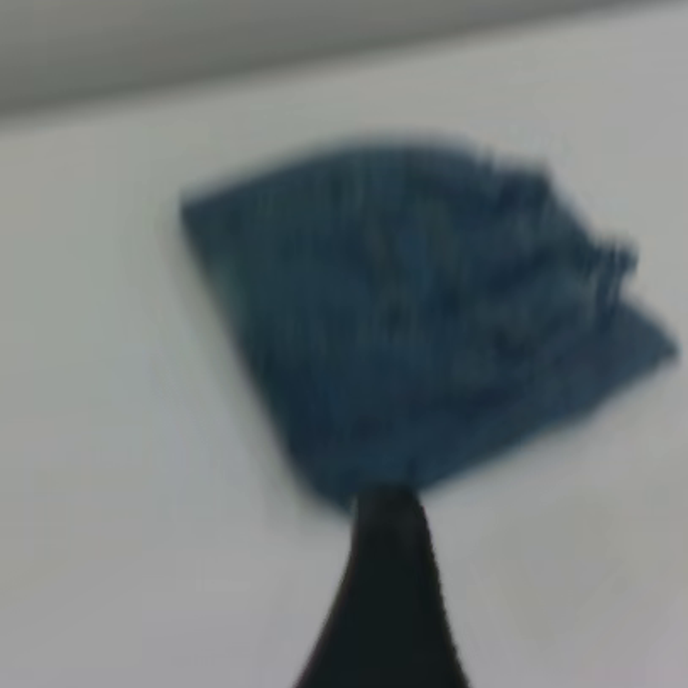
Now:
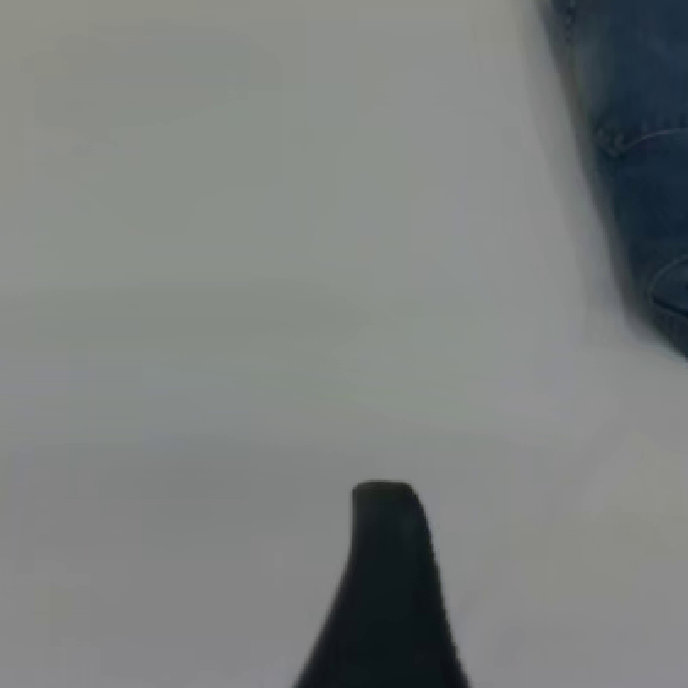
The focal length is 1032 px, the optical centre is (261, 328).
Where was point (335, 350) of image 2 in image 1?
[68, 649]
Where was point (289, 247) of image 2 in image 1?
[10, 557]
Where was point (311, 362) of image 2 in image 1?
[48, 666]
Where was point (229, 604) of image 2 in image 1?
out of view
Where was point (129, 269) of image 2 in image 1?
out of view
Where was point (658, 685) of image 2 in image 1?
out of view
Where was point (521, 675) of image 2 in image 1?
out of view
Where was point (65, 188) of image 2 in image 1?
out of view
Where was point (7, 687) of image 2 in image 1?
out of view
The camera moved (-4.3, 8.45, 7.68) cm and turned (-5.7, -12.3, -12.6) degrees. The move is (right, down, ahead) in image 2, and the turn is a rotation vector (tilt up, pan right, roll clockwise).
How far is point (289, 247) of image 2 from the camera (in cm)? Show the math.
In image 1: (10, 557)
Lens distortion: small
With the camera's turn undone = (10, 557) rotated by (5.7, 12.3, 12.6) degrees = (206, 413)
Parallax in y = 413 − 247 = 166 px
Pixels from centre = 413 − 328 = 85 px
Depth = (focal length × move down − pixels from centre × move ahead) / parallax = (1032 × 8.45 − 85 × 7.68) / 166 = (8720.4 − 652.8) / 166 = 8067.6 / 166 = 48.6 cm
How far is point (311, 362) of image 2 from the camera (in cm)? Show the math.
In image 1: (48, 666)
Lens distortion: small
With the camera's turn undone = (48, 666) rotated by (5.7, 12.3, 12.6) degrees = (220, 521)
Parallax in y = 521 − 362 = 159 px
Pixels from centre = 521 − 328 = 193 px
Depth = (focal length × move down − pixels from centre × move ahead) / parallax = (1032 × 8.45 − 193 × 7.68) / 159 = (8720.4 − 1482.24) / 159 = 7238.16 / 159 = 45.5 cm
